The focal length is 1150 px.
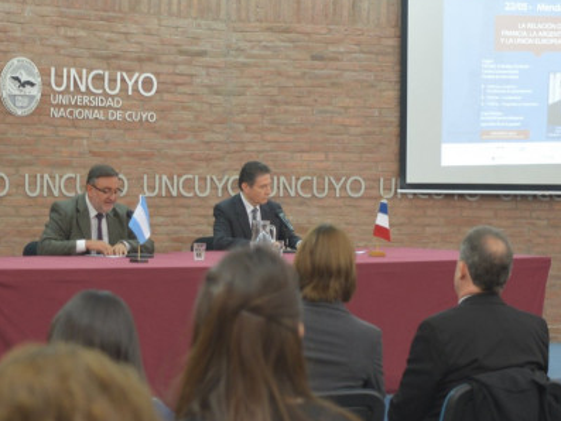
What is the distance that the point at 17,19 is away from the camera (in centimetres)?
808

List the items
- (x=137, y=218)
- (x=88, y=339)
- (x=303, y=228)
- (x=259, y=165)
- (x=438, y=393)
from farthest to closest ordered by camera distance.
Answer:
(x=303, y=228)
(x=259, y=165)
(x=137, y=218)
(x=438, y=393)
(x=88, y=339)

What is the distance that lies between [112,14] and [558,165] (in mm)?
3853

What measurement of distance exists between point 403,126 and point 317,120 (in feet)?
2.37

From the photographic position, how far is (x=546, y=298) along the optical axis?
9.80m

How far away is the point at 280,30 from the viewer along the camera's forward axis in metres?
9.20

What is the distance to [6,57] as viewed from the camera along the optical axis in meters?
8.01

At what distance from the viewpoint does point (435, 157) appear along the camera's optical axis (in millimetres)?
9549

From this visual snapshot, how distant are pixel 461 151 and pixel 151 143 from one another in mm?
2608

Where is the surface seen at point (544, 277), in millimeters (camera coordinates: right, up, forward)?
(1705, -436, 7506)

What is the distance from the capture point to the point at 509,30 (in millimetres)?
9574

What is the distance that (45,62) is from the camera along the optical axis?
8.20 metres

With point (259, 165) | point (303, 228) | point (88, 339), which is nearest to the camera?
point (88, 339)

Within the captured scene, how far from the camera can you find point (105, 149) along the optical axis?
8.48 m

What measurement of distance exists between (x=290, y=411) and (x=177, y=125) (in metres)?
6.98

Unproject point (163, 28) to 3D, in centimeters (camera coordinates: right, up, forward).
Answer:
(-89, 137, 876)

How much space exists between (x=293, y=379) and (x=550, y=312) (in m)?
8.08

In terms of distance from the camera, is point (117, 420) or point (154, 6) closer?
point (117, 420)

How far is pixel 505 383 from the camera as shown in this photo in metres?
3.65

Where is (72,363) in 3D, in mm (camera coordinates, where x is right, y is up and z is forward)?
(-204, -150, 1118)

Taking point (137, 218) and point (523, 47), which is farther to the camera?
point (523, 47)

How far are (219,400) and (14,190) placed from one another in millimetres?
6372

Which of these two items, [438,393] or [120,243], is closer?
[438,393]
